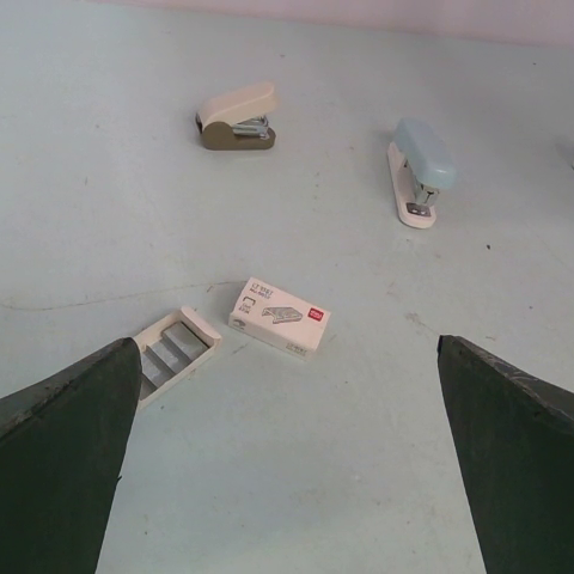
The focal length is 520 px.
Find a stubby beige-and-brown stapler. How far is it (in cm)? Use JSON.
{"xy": [233, 126], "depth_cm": 41.2}
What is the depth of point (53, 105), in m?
0.41
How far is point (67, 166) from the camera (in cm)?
36.9
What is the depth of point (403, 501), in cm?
26.7
